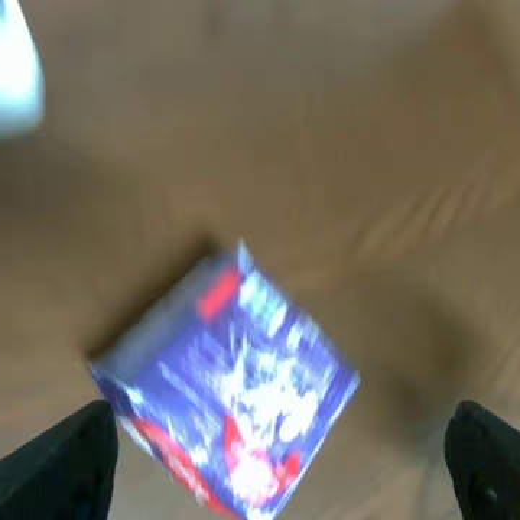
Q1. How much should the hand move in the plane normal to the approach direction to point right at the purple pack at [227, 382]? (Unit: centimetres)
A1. left by 2.9 cm / down by 10.1 cm

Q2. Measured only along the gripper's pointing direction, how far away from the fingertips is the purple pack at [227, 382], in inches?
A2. 5.1 in

